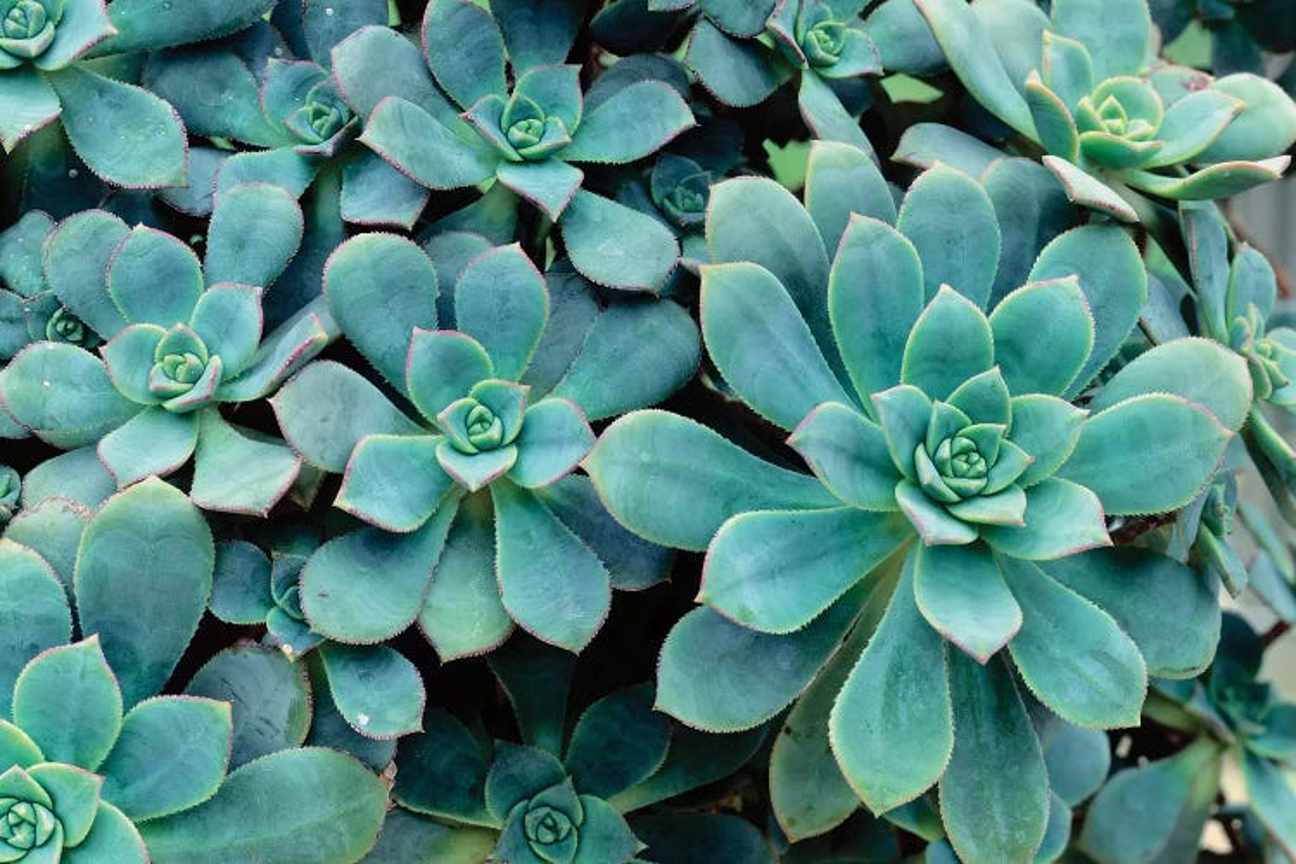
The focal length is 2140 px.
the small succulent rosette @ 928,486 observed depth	0.497 metres
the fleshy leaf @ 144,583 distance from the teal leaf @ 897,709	0.176 metres
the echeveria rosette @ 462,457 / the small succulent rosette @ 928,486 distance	0.109 metres
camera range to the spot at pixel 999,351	0.512 metres
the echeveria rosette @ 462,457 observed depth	0.503 metres
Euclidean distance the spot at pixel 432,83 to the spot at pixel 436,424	0.091 metres
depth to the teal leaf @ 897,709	0.491 metres
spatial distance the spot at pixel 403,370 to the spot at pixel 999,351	0.143 metres
